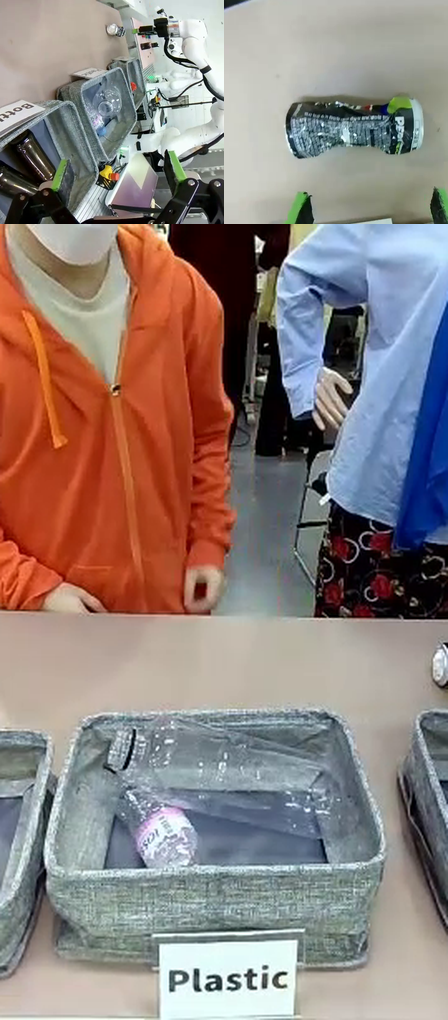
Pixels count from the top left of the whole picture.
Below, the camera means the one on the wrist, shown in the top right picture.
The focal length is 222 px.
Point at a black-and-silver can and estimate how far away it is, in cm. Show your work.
Position in the image: (354, 129)
Endpoints: (286, 132), (423, 124)
Size in pixels = √((423 - 286)² + (132 - 124)²) = 137 px
True size ≈ 12.6 cm
Distance from the camera = focal length · true size / size in pixels = 222 · 12.6 / 137 = 20.4 cm
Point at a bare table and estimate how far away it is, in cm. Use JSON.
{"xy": [244, 77], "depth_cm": 22.9}
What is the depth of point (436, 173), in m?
0.27
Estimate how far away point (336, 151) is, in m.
0.26
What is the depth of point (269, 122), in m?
0.25
